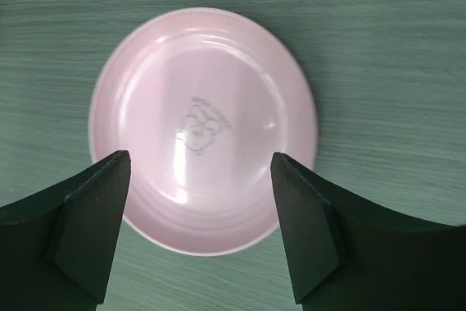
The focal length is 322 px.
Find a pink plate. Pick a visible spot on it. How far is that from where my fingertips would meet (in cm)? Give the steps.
Where the fingertips would meet: at (199, 157), depth ≈ 14.9 cm
Pink plate: at (202, 128), depth ≈ 27.7 cm
Forward = object depth - fingertip depth = 27.7 - 14.9 = 12.8 cm
Right of the fingertips ≈ 0.1 cm
Down from the fingertips ≈ -1.0 cm
Straight-line distance = √(forward² + right² + down²) = √(12.8² + 0.1² + (-1.0)²) = 12.8 cm
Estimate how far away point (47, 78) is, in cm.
35.3
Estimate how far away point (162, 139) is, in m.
0.292
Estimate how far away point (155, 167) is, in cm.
29.5
